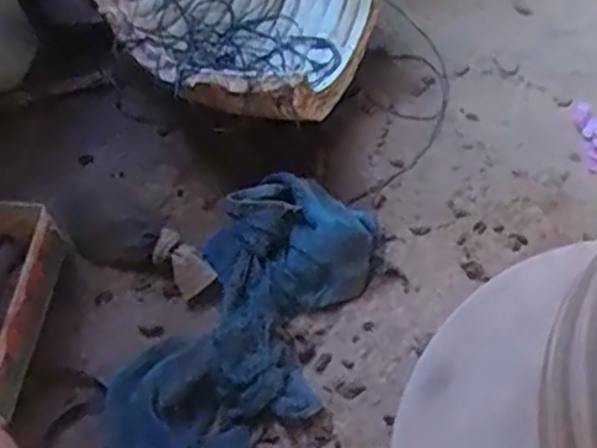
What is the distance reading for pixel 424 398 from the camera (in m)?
0.549

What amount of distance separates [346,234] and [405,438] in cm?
34.0

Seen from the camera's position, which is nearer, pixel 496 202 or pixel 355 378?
pixel 355 378

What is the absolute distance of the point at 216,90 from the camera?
2.709ft

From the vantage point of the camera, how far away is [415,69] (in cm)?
102.3

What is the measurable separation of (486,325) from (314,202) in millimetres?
344

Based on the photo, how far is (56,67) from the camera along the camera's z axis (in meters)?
1.024

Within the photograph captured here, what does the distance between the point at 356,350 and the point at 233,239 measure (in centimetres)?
18.9

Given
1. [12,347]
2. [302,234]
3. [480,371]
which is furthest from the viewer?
[302,234]

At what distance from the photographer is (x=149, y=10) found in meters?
0.965

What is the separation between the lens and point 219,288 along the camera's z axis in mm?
852

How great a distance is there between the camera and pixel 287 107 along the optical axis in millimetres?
843

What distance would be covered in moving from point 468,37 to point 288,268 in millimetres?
456

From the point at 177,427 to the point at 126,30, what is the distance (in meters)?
0.458

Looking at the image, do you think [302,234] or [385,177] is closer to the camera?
[302,234]

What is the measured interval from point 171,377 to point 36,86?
48.0 cm

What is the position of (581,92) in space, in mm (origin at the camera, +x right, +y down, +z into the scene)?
(390, -181, 1007)

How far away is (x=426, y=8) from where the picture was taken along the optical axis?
1077mm

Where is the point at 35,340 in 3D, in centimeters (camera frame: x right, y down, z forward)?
(-28.5, 12.6, 80.0)

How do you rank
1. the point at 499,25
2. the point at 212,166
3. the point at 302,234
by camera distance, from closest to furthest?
the point at 302,234, the point at 212,166, the point at 499,25

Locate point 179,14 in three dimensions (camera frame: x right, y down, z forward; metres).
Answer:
(-0.162, -0.286, 0.997)

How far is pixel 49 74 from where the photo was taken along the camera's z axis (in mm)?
1023

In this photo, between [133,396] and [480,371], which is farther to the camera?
[133,396]
